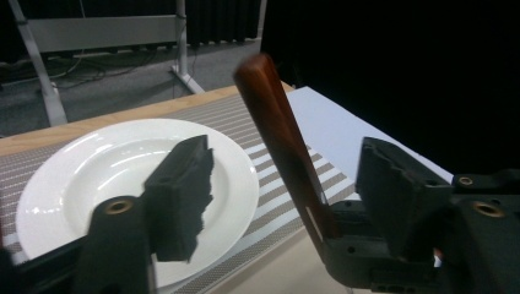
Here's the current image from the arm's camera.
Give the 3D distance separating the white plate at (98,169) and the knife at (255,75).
approximately 270 mm
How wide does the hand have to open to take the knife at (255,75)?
approximately 13 mm
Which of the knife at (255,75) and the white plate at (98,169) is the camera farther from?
the white plate
